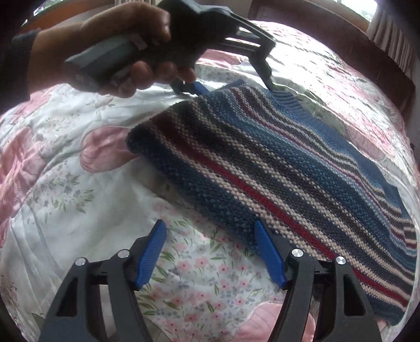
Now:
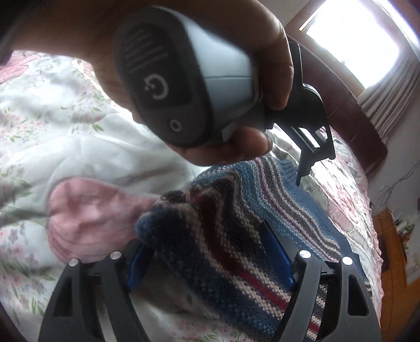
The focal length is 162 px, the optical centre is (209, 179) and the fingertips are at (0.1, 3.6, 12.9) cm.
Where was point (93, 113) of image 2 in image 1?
[107, 99]
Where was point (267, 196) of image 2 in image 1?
[249, 114]
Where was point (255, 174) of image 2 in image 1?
[229, 97]
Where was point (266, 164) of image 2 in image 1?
[246, 91]
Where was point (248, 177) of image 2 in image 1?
[218, 99]
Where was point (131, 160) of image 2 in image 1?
[132, 111]
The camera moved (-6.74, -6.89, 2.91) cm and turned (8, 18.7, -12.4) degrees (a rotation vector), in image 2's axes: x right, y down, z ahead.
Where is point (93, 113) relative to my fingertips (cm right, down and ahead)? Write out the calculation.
Same point in image 1: (107, 99)
Lens distortion: too large to triangulate
Depth ≈ 11.3 cm
Right of the camera ≈ -10.9 cm
Down from the camera ≈ -6.2 cm
Offset = (right, down, depth) − fingertips = (-10.9, -6.2, 11.3) − (0.1, 3.6, 12.9) = (-11.0, -9.8, -1.6) cm
Between the fingers? no
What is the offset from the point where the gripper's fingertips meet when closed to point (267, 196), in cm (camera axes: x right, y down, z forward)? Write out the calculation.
Same point in image 1: (249, 114)
Lens distortion: small
Without the rotation = (249, 114) rotated by (-8, -18.7, 12.4) degrees = (205, 145)
Parallax in x = 205 − 267 = -62 px
Pixels from centre = 205 − 209 = -4 px
Depth = (focal length × move right − pixels from centre × move ahead) ÷ parallax = (162 × (-6.74) − (-4) × 2.91) ÷ (-62) = (-1091.88 − (-11.64)) ÷ (-62) = -1080.24 ÷ (-62) = 17.4 cm
Right of the camera ≈ 6.5 cm
Down from the camera ≈ 2.0 cm
Offset = (right, down, depth) − fingertips = (6.5, 2.0, 17.4) − (0.1, 3.6, 12.9) = (6.4, -1.6, 4.5) cm
Between the fingers? no
